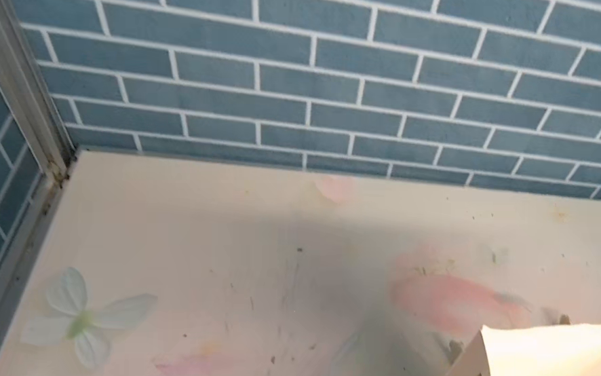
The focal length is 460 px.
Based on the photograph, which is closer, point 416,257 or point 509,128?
point 416,257

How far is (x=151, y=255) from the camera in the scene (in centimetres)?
55.0

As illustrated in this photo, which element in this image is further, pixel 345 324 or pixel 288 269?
pixel 288 269

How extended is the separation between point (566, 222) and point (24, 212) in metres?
0.716

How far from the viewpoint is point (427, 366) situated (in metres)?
0.465

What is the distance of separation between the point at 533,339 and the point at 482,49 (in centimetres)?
39.5

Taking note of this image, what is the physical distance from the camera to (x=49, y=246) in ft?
1.814

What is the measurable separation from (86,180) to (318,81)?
29.9 centimetres

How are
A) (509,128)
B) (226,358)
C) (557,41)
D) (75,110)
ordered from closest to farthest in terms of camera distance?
(226,358) < (557,41) < (509,128) < (75,110)

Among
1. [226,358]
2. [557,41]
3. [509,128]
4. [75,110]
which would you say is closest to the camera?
[226,358]

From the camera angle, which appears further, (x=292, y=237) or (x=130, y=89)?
(x=130, y=89)

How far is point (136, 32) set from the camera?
563 mm

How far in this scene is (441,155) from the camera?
64.0 centimetres

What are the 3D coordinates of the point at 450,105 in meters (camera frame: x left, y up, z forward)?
(-0.195, 0.098, 0.583)

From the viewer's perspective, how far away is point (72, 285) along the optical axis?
0.524 meters

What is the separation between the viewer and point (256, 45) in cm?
55.5

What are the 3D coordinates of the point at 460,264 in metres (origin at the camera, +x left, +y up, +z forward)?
(-0.206, -0.093, 0.554)

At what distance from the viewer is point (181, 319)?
1.636 feet

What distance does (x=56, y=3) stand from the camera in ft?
1.807

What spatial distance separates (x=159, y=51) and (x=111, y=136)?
153 millimetres

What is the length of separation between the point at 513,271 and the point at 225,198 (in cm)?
38.2

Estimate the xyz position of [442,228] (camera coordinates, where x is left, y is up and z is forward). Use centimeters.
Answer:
(-19.2, -5.2, 59.1)

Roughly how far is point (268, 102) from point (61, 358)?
1.118 ft
